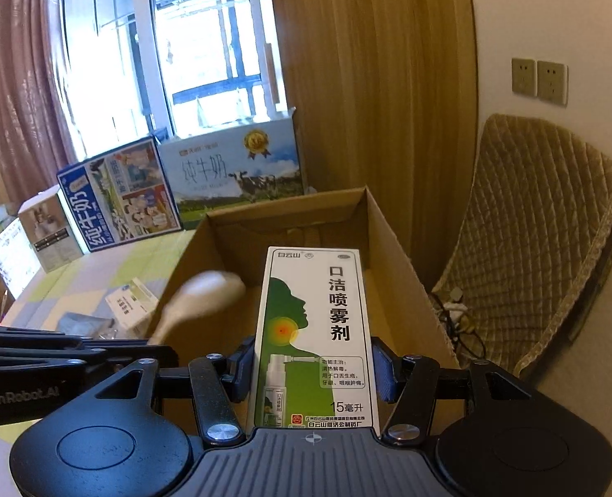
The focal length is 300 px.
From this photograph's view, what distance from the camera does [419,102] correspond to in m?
0.66

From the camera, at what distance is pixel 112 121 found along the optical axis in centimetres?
217.6

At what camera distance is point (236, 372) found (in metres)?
0.10

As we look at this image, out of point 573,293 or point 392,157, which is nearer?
point 573,293

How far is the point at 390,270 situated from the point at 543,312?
1.348 ft

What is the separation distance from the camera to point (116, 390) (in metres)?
0.07

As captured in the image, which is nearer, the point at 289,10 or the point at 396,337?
the point at 396,337

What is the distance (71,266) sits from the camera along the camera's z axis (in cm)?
60.8

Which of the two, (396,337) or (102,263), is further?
(102,263)

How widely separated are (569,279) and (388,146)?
514 mm

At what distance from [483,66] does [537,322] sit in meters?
0.63

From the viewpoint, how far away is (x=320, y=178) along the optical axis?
744 mm

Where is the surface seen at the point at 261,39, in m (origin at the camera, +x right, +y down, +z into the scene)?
(-0.220, -1.026, 1.247)

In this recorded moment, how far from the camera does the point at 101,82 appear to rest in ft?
6.60

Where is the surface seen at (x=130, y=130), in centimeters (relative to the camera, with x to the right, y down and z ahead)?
(-169.9, -117.8, 249.7)

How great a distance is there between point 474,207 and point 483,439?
0.77 metres

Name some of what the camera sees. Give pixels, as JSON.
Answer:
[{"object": "blurred spoon", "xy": [207, 293]}, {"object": "cardboard box", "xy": [396, 264]}]

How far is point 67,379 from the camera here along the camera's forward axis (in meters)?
0.07
